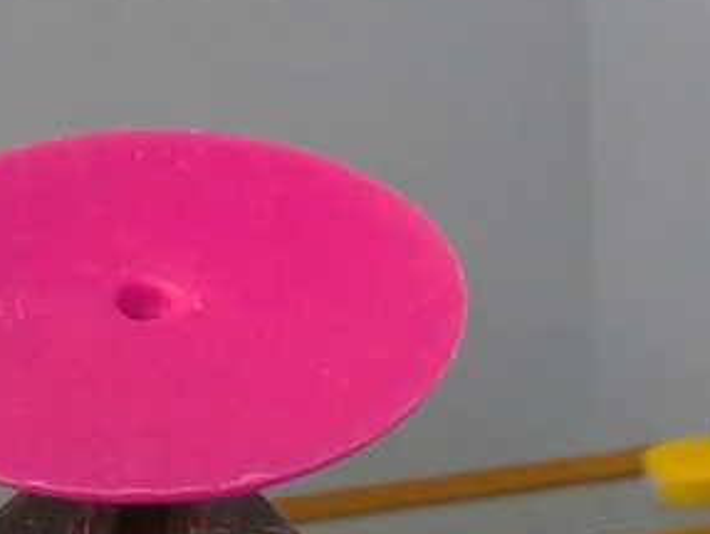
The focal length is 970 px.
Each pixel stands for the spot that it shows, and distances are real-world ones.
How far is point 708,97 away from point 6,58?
0.576 metres

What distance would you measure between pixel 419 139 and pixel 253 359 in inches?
30.68

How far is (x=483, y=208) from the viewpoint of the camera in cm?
92.9

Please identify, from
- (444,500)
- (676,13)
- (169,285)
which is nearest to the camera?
(169,285)

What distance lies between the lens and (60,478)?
85mm

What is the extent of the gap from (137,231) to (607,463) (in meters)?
0.542

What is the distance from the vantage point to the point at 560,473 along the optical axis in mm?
612

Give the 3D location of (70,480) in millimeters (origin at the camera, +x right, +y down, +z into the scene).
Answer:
(-26, 20, 85)

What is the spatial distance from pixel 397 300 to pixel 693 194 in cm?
84.7

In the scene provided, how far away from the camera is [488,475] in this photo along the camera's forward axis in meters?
0.615

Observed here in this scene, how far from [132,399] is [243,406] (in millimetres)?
11

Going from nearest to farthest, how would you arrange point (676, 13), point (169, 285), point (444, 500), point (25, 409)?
point (25, 409)
point (169, 285)
point (444, 500)
point (676, 13)

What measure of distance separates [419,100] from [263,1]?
0.570 feet

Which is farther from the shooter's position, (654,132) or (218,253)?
(654,132)

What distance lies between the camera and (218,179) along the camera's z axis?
0.429 feet

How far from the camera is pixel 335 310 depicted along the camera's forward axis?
10.9 cm

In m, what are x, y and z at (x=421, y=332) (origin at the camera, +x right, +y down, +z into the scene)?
(0.007, 0.007, 0.106)

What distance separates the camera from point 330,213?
4.95 inches

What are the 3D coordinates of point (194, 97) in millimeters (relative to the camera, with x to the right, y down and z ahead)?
(-124, -130, 740)

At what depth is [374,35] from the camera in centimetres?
82.0

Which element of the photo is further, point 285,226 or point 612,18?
point 612,18

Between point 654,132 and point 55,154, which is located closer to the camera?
point 55,154

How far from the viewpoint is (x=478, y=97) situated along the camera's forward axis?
2.937 feet
